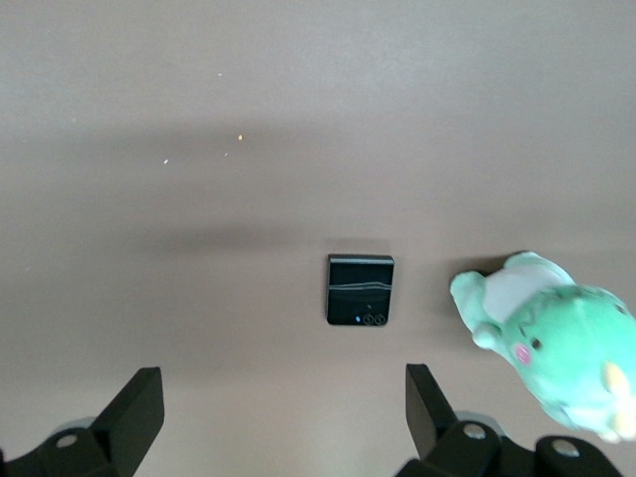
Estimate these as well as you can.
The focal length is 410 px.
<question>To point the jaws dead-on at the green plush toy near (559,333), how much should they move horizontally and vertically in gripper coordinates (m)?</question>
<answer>right 0.197 m; down 0.039 m</answer>
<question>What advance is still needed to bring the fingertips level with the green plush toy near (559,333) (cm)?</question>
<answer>about 13.5 cm</answer>
